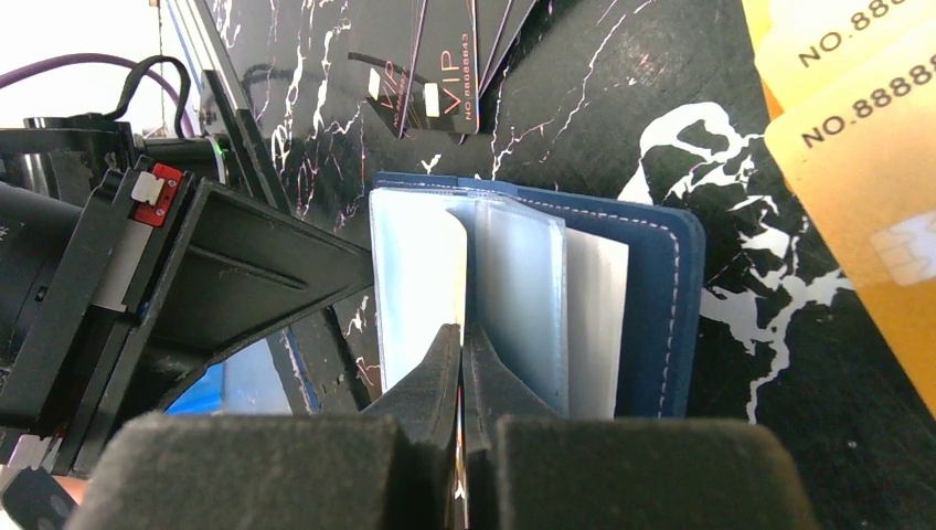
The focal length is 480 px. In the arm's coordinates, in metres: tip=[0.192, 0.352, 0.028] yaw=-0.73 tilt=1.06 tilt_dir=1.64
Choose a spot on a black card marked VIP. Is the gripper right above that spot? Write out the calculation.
Black card marked VIP: pixel (384, 96)
Where the gripper would land: (504, 319)
Offset right in the picture: about -0.067 m
Offset up in the picture: about 0.078 m
Picture right, in the arm's axes = (cos(yaw), sin(yaw)) = (cos(-0.73), sin(-0.73)) = (0.745, -0.667)
Picture up, in the arm's axes = (-sin(yaw), cos(yaw)) = (0.667, 0.745)
Move = offset right * picture right + offset up * picture up = -0.067 * (0.745, -0.667) + 0.078 * (0.667, 0.745) = (0.002, 0.103) m
Target = tip + move = (0.192, 0.352) + (0.002, 0.103) = (0.194, 0.455) m
Distance to move = sqrt(0.002^2 + 0.103^2) = 0.103 m
Lined up (within 0.02 m)? 0.103 >= 0.02, so no
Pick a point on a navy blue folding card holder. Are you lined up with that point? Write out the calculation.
Navy blue folding card holder: pixel (661, 232)
Where the gripper would land: (504, 319)
Offset right in the picture: about 0.060 m
Offset up in the picture: about 0.038 m
Picture right, in the arm's axes = (cos(yaw), sin(yaw)) = (cos(-0.73), sin(-0.73)) = (0.745, -0.667)
Picture up, in the arm's axes = (-sin(yaw), cos(yaw)) = (0.667, 0.745)
Move = offset right * picture right + offset up * picture up = 0.060 * (0.745, -0.667) + 0.038 * (0.667, 0.745) = (0.070, -0.012) m
Target = tip + move = (0.192, 0.352) + (0.070, -0.012) = (0.262, 0.340) m
Distance to move = sqrt(0.070^2 + (-0.012)^2) = 0.071 m
Lined up (within 0.02 m)? 0.071 >= 0.02, so no
